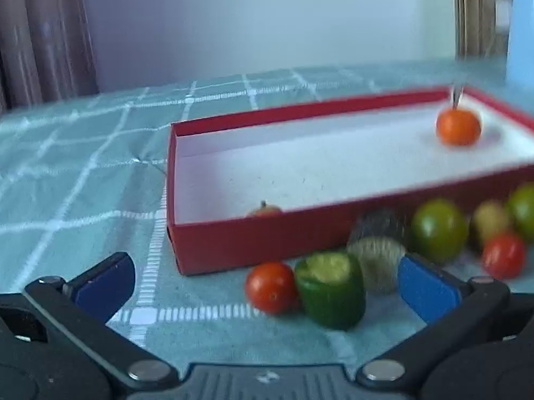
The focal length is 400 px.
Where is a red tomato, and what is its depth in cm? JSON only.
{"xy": [271, 286], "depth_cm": 17.9}
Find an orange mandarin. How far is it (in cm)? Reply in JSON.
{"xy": [458, 127], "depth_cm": 33.4}
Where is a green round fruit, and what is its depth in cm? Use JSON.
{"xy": [438, 230], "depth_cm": 19.8}
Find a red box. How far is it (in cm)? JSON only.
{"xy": [278, 235], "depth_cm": 21.3}
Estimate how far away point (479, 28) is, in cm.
100.7
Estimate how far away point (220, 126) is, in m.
0.380
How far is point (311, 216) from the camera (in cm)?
21.2
